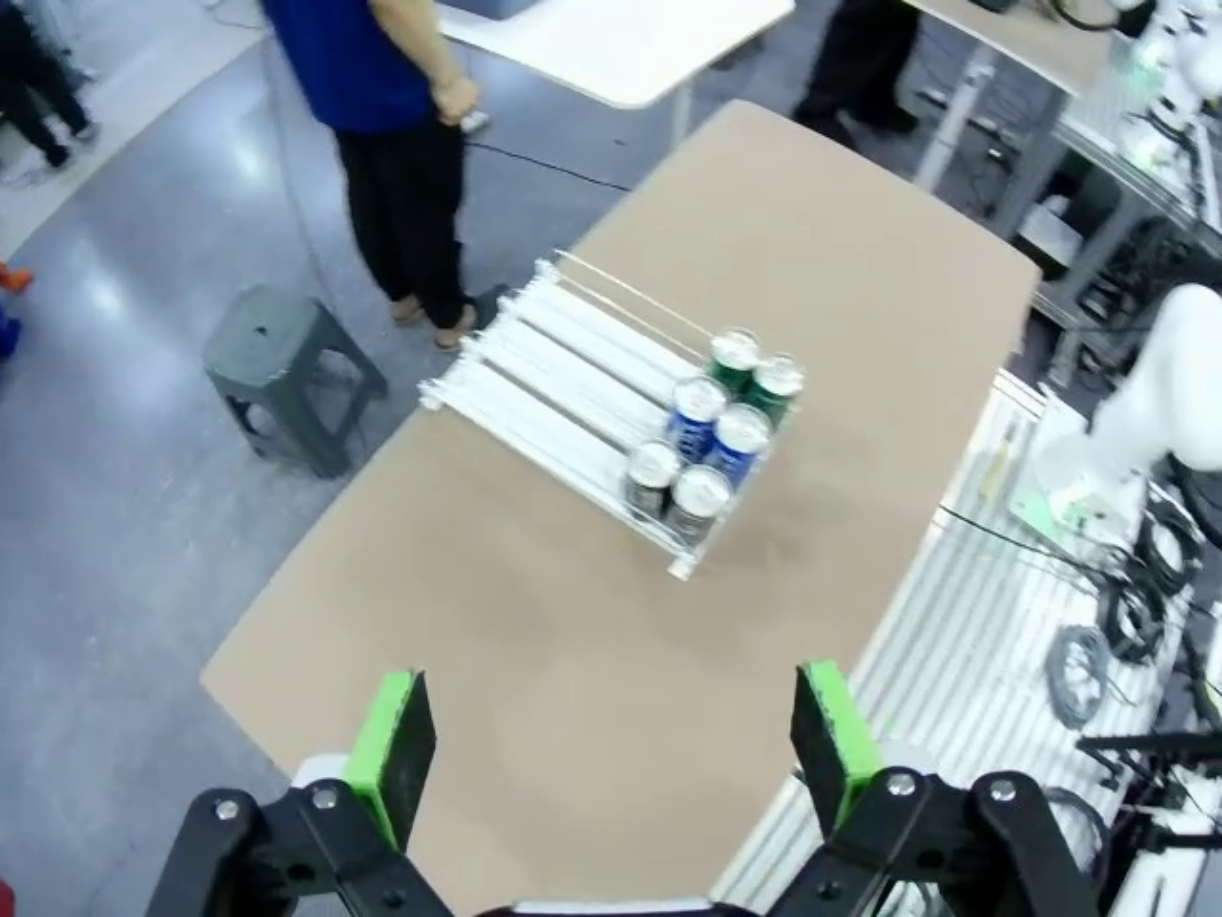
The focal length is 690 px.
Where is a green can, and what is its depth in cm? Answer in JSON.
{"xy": [736, 348], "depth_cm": 69.0}
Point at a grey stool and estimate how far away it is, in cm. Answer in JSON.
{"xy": [273, 335], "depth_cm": 140.8}
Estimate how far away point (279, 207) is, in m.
2.135
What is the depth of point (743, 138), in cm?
101.7
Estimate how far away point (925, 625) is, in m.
0.852
